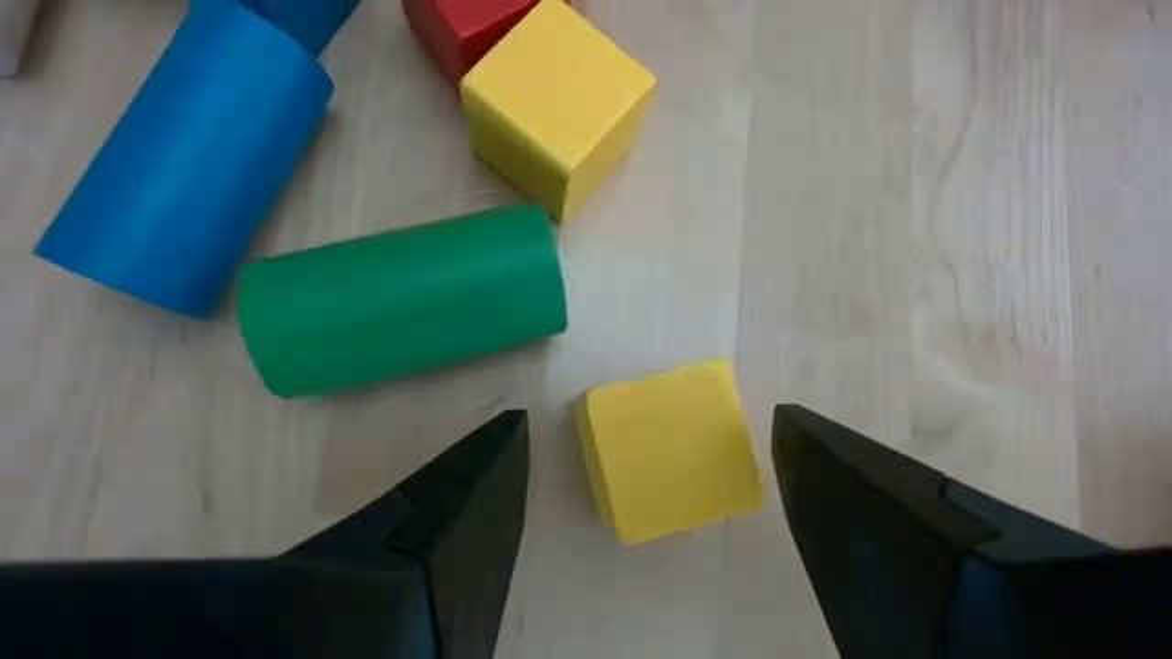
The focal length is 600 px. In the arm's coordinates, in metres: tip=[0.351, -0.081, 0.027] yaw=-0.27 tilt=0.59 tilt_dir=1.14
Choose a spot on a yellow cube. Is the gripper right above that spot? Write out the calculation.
Yellow cube: pixel (669, 449)
Where the gripper would land: (645, 433)
Gap right in the image ~ 0.005 m
Gap up in the image ~ -0.003 m
Image right, in the arm's axes = (cos(yaw), sin(yaw)) = (cos(-0.27), sin(-0.27)) = (0.964, -0.267)
Image up, in the arm's axes = (-sin(yaw), cos(yaw)) = (0.267, 0.964)
Move = gap right * image right + gap up * image up = 0.005 * (0.964, -0.267) + (-0.003) * (0.267, 0.964) = (0.004, -0.004) m
Goal = tip + move = (0.351, -0.081) + (0.004, -0.004) = (0.355, -0.085) m
Length of the move = sqrt(0.004**2 + (-0.004)**2) = 0.006 m
Lined up (within 0.02 m)? 0.006 < 0.02, so yes
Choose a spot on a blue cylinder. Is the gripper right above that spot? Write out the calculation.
Blue cylinder: pixel (184, 156)
Where the gripper would land: (645, 433)
Gap right in the image ~ -0.089 m
Gap up in the image ~ 0.052 m
Image right, in the arm's axes = (cos(yaw), sin(yaw)) = (cos(-0.27), sin(-0.27)) = (0.964, -0.267)
Image up, in the arm's axes = (-sin(yaw), cos(yaw)) = (0.267, 0.964)
Move = gap right * image right + gap up * image up = -0.089 * (0.964, -0.267) + 0.052 * (0.267, 0.964) = (-0.072, 0.074) m
Goal = tip + move = (0.351, -0.081) + (-0.072, 0.074) = (0.279, -0.007) m
Length of the move = sqrt((-0.072)**2 + 0.074**2) = 0.103 m
Lined up (within 0.02 m)? 0.103 >= 0.02, so no
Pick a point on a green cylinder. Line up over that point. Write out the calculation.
Green cylinder: pixel (403, 299)
Where the gripper would land: (645, 433)
Gap right in the image ~ -0.046 m
Gap up in the image ~ 0.025 m
Image right, in the arm's axes = (cos(yaw), sin(yaw)) = (cos(-0.27), sin(-0.27)) = (0.964, -0.267)
Image up, in the arm's axes = (-sin(yaw), cos(yaw)) = (0.267, 0.964)
Move = gap right * image right + gap up * image up = -0.046 * (0.964, -0.267) + 0.025 * (0.267, 0.964) = (-0.038, 0.036) m
Goal = tip + move = (0.351, -0.081) + (-0.038, 0.036) = (0.313, -0.045) m
Length of the move = sqrt((-0.038)**2 + 0.036**2) = 0.052 m
Lined up before the move (within 0.02 m)? 0.052 >= 0.02, so no
